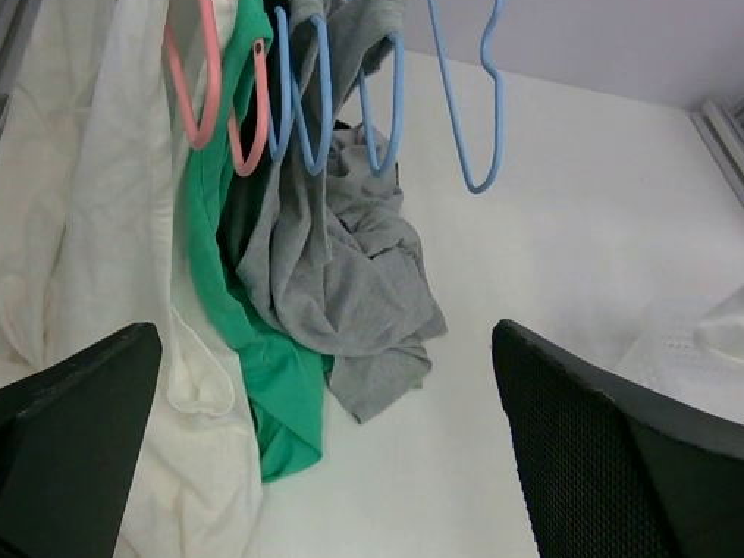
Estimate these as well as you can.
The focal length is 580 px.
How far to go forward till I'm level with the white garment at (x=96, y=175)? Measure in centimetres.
The white garment at (x=96, y=175) is 11.1 cm ahead.
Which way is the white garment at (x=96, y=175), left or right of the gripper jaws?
Left, as far as I can tell.
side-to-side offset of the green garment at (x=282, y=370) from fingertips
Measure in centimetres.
About 3.0 cm to the left.
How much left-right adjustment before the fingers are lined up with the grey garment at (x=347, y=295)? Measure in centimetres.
Approximately 2.2 cm to the right.
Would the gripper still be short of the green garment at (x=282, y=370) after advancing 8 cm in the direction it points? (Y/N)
Y
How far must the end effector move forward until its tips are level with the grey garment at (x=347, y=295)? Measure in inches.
Approximately 8.3 in.
